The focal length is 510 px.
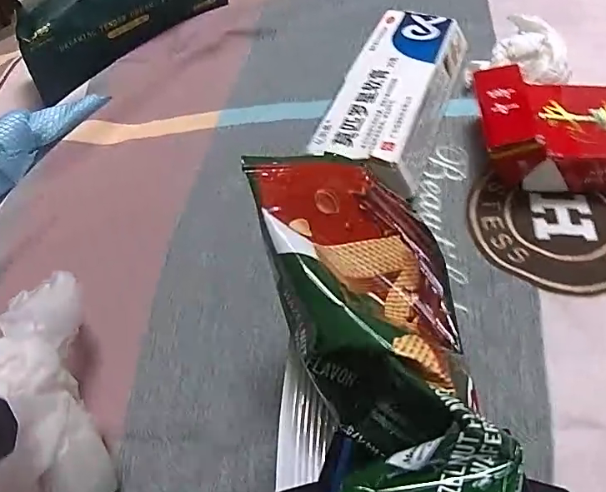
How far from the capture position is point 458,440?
0.09 metres

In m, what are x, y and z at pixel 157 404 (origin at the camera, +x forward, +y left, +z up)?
(0.182, 0.057, -0.057)

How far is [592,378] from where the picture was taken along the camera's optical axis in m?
0.15

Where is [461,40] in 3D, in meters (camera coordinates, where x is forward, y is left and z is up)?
(0.274, -0.086, 0.123)

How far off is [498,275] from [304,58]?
0.626ft

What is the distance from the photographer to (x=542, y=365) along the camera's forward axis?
0.16 m

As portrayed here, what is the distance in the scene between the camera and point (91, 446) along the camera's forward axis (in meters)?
0.16

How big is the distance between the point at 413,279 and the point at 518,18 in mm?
211

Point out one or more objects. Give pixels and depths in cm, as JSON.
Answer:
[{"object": "wafer wrapper", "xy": [383, 360], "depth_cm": 10.3}, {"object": "toothpaste box", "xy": [392, 98], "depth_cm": 22.9}, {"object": "crumpled tissue", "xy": [533, 48], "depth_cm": 22.4}, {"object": "red cigarette pack", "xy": [588, 136], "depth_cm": 19.3}]

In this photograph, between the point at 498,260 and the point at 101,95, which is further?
the point at 101,95

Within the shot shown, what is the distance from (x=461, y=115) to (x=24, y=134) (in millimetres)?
260

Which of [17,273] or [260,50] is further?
[260,50]

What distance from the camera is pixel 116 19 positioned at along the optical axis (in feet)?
1.08

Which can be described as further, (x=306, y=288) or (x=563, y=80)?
(x=563, y=80)

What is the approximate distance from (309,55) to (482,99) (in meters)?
0.13

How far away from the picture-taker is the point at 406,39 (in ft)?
0.86

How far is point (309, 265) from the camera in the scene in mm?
116

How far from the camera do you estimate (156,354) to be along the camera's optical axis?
19.6 centimetres
